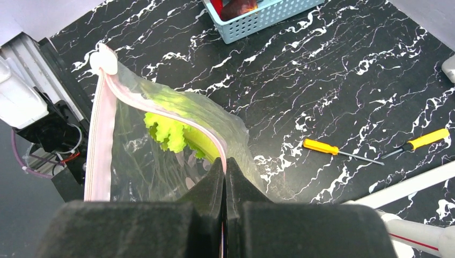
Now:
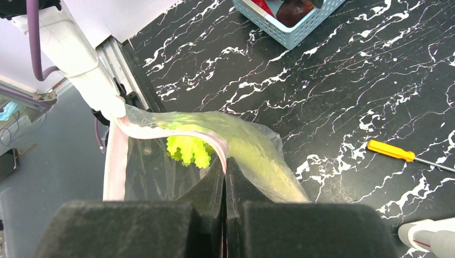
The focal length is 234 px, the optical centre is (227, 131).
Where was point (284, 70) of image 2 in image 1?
[227, 77]
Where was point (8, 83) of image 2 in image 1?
out of view
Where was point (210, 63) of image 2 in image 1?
[151, 68]
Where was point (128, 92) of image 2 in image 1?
[55, 101]
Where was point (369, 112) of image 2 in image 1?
[302, 114]
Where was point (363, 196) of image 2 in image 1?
[303, 188]
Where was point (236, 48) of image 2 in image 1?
[178, 54]
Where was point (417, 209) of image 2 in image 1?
[342, 193]
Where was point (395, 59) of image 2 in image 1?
[319, 68]
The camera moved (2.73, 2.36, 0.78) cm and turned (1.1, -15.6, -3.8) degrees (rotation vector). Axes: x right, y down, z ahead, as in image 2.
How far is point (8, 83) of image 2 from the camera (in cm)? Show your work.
Match in image 1: out of view, so can't triangulate
Depth by eye ≈ 62.6 cm
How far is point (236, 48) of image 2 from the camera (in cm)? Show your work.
Match in image 1: (178, 54)
Lens distortion: small
Corrected for the turn = (178, 54) rotated by (-1.1, 15.6, 3.8) degrees = (247, 59)
Parallax in x = 247 - 236 = 11 px
Pixels from centre = 247 - 227 = 20 px
Depth = (focal length × move right - pixels from centre × move ahead) / parallax = (234 × 2.73 - 20 × 0.78) / 11 = (638.82 - 15.6) / 11 = 623.22 / 11 = 56.7 cm
